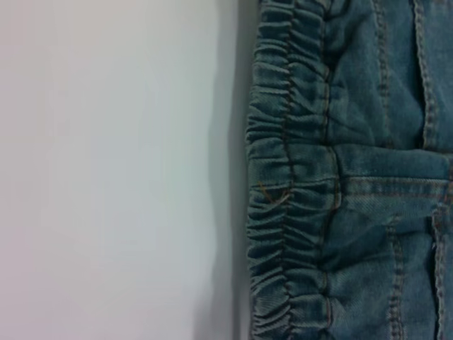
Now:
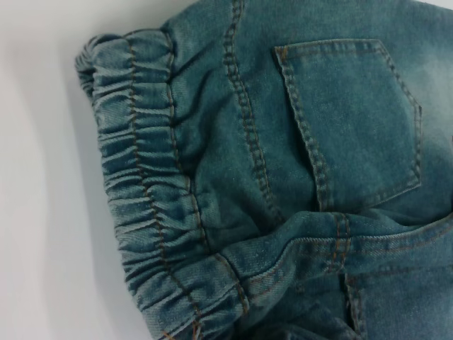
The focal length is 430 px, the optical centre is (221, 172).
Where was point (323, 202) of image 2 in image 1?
[427, 140]
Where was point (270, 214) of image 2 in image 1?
[384, 131]
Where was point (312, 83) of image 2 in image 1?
[436, 29]
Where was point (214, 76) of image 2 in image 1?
out of view
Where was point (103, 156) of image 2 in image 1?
[262, 21]
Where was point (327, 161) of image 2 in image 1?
[438, 102]
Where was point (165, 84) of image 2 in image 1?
out of view
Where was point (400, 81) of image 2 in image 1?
out of view
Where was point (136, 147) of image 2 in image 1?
[290, 24]
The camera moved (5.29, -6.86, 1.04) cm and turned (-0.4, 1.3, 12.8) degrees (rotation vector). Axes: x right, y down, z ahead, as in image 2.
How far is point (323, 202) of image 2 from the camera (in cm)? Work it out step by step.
Match in image 1: (427, 140)
Lens distortion: small
With the camera's turn undone = (427, 140) rotated by (0.4, -1.3, -12.8) degrees = (403, 94)
Disparity in y = 94 − 202 = -108 px
Pixels from centre = 94 − 172 = -78 px
Depth = (focal length × move down − pixels from centre × move ahead) / disparity = (430 × (-6.86) − (-78) × 1.04) / (-108) = (-2949.8 − (-81.12)) / (-108) = -2868.68 / (-108) = 26.6 cm
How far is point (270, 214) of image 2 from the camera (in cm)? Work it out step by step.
Match in image 1: (384, 131)
Lens distortion: small
With the camera's turn undone = (384, 131) rotated by (0.4, -1.3, -12.8) degrees = (360, 95)
Disparity in y = 95 − 214 = -119 px
Pixels from centre = 95 − 172 = -77 px
Depth = (focal length × move down − pixels from centre × move ahead) / disparity = (430 × (-6.86) − (-77) × 1.04) / (-119) = (-2949.8 − (-80.08)) / (-119) = -2869.72 / (-119) = 24.1 cm
